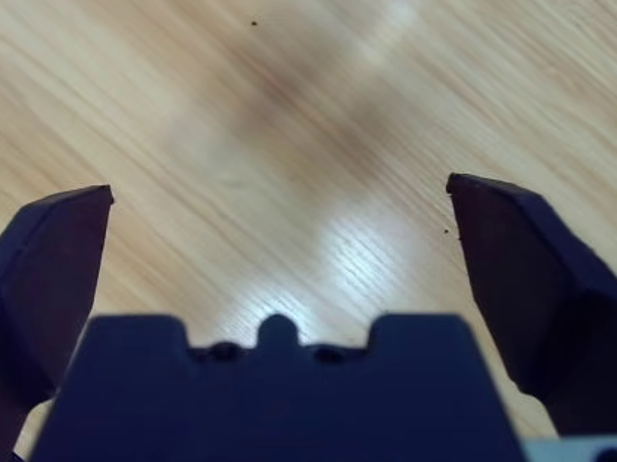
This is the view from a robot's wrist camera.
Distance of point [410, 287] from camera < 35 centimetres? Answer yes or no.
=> Yes
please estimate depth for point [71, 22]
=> 24.2 centimetres
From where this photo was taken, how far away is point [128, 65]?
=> 24.5 centimetres
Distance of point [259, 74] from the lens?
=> 24.6 centimetres
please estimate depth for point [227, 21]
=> 24.2 centimetres
